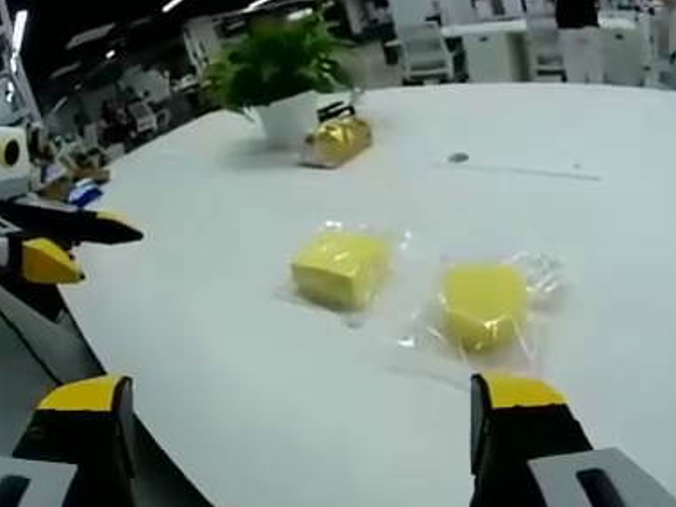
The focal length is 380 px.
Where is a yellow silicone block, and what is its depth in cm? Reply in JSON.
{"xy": [339, 270], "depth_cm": 36.8}
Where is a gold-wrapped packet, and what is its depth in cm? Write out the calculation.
Pixel: (339, 140)
Endpoints: (301, 162), (366, 123)
Apparent size = √((366 - 301)² + (162 - 123)²) = 76 px
Physical size ≈ 15.7 cm
Distance from the camera = focal length × physical size / apparent size = 380 × 15.7 / 76 = 78.5 cm
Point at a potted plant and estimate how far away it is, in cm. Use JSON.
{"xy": [275, 70], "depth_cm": 79.6}
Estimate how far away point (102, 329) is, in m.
0.463
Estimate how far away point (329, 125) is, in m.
0.745
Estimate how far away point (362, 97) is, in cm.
127.6
